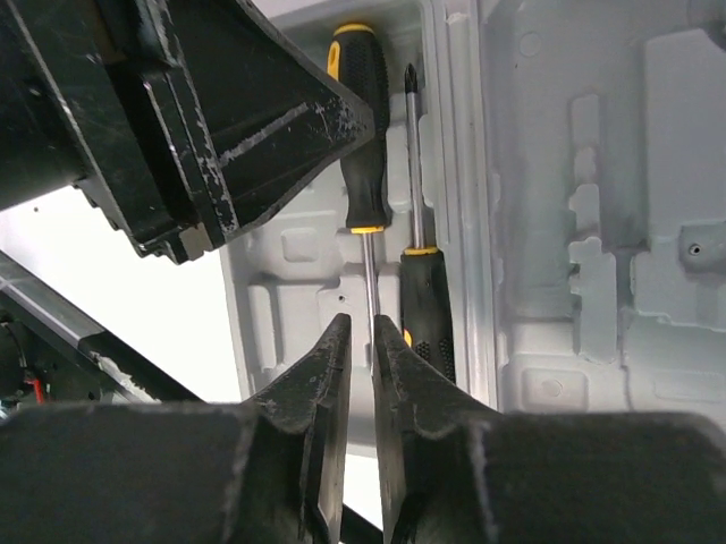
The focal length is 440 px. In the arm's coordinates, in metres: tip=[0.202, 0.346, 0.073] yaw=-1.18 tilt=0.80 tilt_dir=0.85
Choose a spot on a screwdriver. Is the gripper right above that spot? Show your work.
Screwdriver: at (424, 286)
Spot straight below the gripper: (404, 293)
Offset right in the image ≈ 0.009 m
Offset up in the image ≈ 0.004 m
Image right, in the arm's axes = (cos(yaw), sin(yaw)) = (cos(-1.18), sin(-1.18)) = (0.381, -0.925)
Image up, in the arm's axes = (-sin(yaw), cos(yaw)) = (0.925, 0.381)
Move = offset right × image right + offset up × image up = 0.009 × (0.381, -0.925) + 0.004 × (0.925, 0.381) = (0.007, -0.007) m
Target = tip + move = (0.202, 0.346) + (0.007, -0.007) = (0.209, 0.339) m
Distance to move = √(0.007² + (-0.007)²) = 0.010 m
Lined up (within 0.02 m)? 0.010 < 0.02, so yes
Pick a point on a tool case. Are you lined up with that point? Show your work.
Tool case: at (573, 124)
Spot straight below the gripper: (404, 293)
Offset right in the image ≈ 0.061 m
Offset up in the image ≈ 0.069 m
Image right, in the arm's axes = (cos(yaw), sin(yaw)) = (cos(-1.18), sin(-1.18)) = (0.381, -0.925)
Image up, in the arm's axes = (-sin(yaw), cos(yaw)) = (0.925, 0.381)
Move = offset right × image right + offset up × image up = 0.061 × (0.381, -0.925) + 0.069 × (0.925, 0.381) = (0.087, -0.030) m
Target = tip + move = (0.202, 0.346) + (0.087, -0.030) = (0.289, 0.316) m
Distance to move = √(0.087² + (-0.030)²) = 0.092 m
Lined up (within 0.02 m)? 0.092 ≥ 0.02, so no
